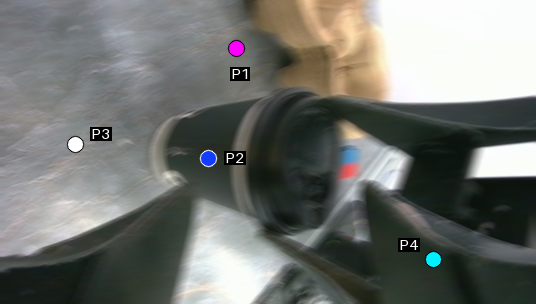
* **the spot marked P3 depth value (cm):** 20
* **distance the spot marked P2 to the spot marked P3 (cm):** 8
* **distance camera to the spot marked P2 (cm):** 18
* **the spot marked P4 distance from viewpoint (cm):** 8
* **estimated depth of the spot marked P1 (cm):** 29
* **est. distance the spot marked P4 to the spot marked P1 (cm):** 25
